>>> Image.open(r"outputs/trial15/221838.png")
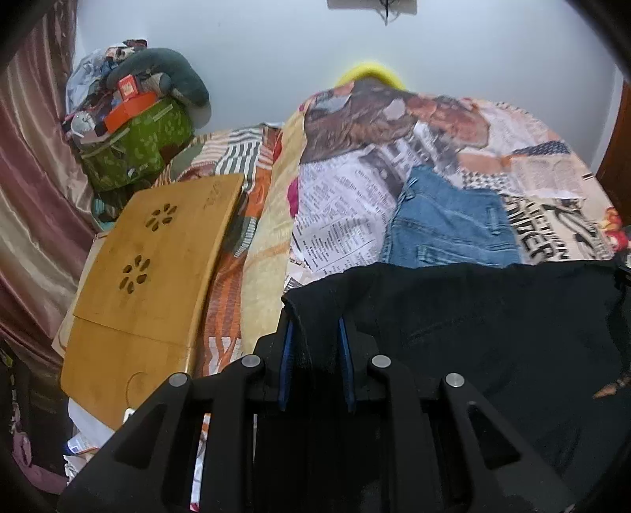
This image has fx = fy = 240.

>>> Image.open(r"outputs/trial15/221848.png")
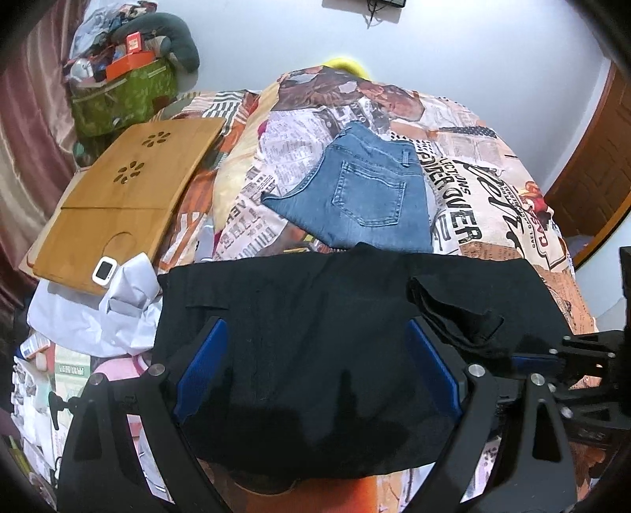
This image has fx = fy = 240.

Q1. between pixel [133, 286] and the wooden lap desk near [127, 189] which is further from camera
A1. the wooden lap desk near [127, 189]

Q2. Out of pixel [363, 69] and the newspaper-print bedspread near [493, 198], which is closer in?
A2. the newspaper-print bedspread near [493, 198]

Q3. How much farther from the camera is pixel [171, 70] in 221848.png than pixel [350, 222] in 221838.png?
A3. 618 millimetres

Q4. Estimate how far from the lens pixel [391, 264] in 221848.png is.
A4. 282 millimetres

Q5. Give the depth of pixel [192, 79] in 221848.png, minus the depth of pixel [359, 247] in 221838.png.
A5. 754 millimetres

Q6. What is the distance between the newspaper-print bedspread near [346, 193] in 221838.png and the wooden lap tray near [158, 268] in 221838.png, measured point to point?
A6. 322 millimetres

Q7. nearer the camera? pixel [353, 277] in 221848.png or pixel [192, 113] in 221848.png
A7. pixel [353, 277] in 221848.png

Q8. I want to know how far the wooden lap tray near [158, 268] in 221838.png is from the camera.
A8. 337 millimetres

